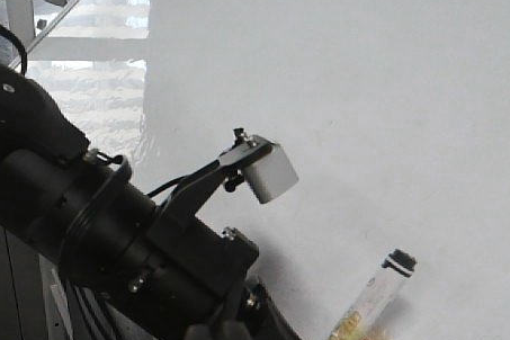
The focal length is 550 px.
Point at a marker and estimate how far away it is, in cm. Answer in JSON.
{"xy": [385, 284], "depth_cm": 32.2}
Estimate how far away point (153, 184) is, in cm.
50.0
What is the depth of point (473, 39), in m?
0.376
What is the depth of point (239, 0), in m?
0.562
